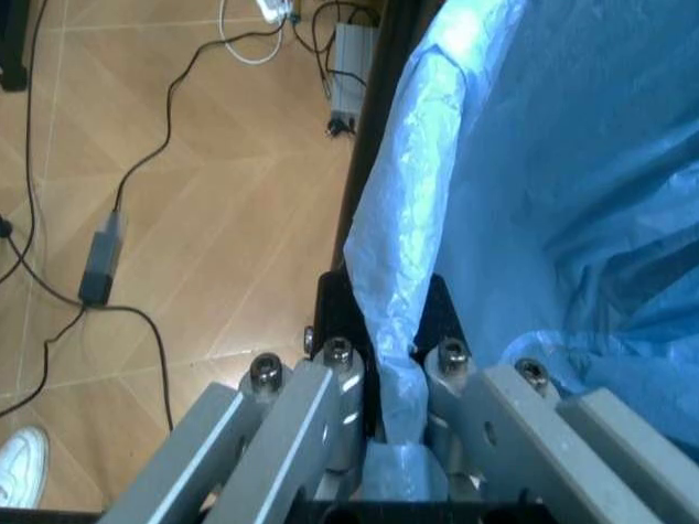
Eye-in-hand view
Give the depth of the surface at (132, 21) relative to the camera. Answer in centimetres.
107.1 centimetres.
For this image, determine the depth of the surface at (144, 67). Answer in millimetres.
1028 millimetres.
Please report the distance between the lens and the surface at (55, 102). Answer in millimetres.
966 millimetres.
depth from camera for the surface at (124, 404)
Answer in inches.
30.2 inches.
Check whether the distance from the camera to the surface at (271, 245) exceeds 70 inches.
No.
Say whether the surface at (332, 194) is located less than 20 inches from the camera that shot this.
No.
